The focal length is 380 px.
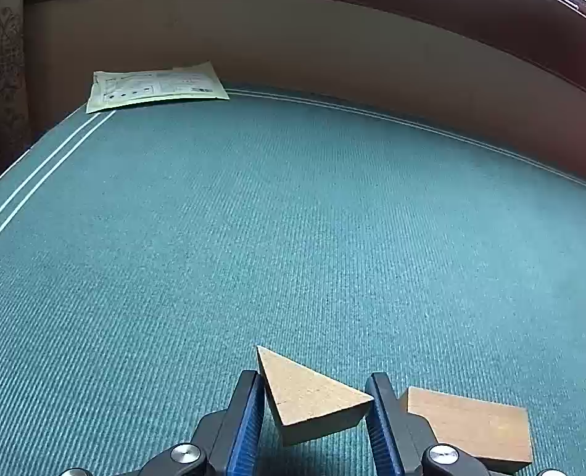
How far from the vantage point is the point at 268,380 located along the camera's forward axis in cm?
11.0

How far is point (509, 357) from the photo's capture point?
173mm

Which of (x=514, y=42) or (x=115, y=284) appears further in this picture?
(x=514, y=42)

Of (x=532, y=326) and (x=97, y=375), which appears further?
(x=532, y=326)

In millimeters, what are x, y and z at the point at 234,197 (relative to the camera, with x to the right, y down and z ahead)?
(-37, -26, 242)

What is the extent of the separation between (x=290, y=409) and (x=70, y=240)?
6.37 inches

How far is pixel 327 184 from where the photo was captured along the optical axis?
0.272m

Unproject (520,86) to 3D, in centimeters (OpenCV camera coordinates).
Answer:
(31.2, -22.4, 43.4)

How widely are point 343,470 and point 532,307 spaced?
16.7 centimetres

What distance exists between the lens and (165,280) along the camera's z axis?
180 millimetres

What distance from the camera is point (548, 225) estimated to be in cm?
29.7

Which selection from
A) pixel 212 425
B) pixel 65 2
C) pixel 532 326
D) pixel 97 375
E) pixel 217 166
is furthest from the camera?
pixel 65 2

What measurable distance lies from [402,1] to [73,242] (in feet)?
1.466

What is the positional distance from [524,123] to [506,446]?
49.5cm

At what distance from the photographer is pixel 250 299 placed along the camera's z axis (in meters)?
0.179

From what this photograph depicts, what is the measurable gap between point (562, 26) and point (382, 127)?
0.341 m

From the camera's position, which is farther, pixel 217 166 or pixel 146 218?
pixel 217 166

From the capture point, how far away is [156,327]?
15.8cm

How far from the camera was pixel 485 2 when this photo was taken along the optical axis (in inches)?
15.00

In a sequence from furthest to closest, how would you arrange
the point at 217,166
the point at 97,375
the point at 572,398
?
the point at 217,166
the point at 572,398
the point at 97,375

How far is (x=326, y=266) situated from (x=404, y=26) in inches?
14.81

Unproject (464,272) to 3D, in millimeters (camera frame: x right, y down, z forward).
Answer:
(108, 20, 222)

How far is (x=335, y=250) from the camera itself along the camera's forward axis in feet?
0.712
